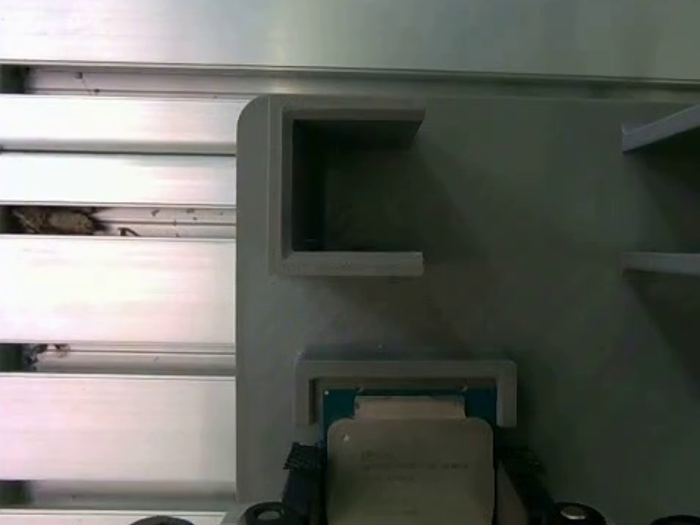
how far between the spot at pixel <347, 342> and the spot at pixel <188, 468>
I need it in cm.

6.0 centimeters

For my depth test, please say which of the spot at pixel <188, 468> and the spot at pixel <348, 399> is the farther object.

the spot at pixel <188, 468>

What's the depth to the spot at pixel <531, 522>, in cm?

11.1 centimeters

